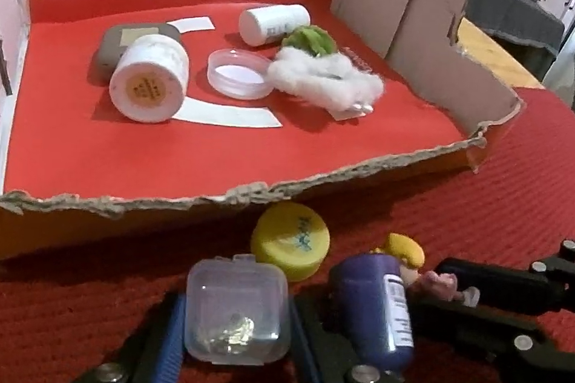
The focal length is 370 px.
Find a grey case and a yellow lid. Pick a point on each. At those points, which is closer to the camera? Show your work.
Grey case: at (114, 48), depth ≈ 18.4 cm
Yellow lid: at (290, 240), depth ≈ 13.6 cm
Compare the depths: 13.6 < 18.4
Closer to the camera: yellow lid
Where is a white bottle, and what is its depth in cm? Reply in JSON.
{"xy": [272, 22], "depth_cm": 22.5}
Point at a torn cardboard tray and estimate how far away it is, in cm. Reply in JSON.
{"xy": [175, 207], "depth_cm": 10.0}
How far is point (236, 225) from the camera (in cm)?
14.9
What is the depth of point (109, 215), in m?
0.095
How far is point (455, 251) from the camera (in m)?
0.160
